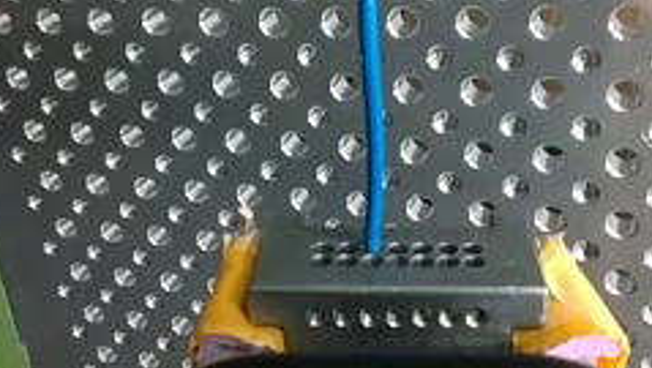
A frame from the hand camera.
the point at (107, 254) distance from viewpoint: 31.7cm
the point at (276, 178) / the point at (522, 189) distance: 8.0cm
depth of the point at (604, 213): 23.2cm
depth reading for the point at (522, 189): 24.1cm
the point at (276, 178) to the point at (606, 173) depth separation: 4.5cm
